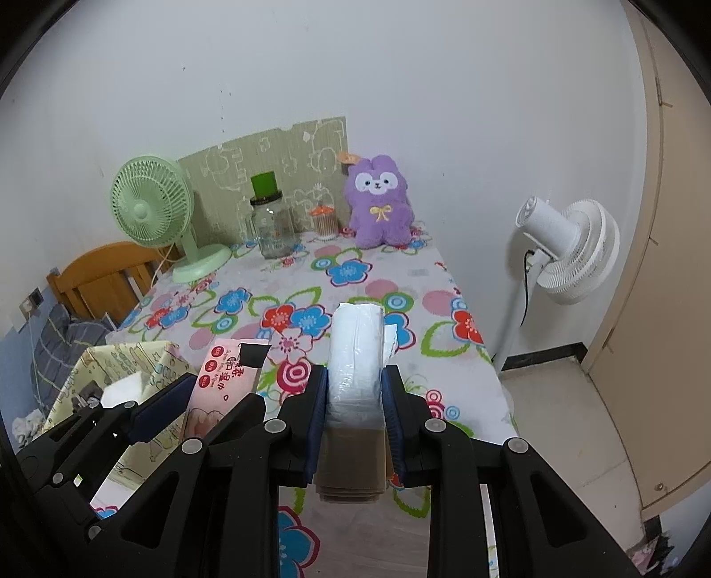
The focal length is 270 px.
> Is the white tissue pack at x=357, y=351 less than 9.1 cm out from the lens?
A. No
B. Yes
A
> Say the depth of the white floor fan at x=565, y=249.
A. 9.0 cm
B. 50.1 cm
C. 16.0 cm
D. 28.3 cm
B
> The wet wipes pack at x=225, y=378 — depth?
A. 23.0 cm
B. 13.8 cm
B
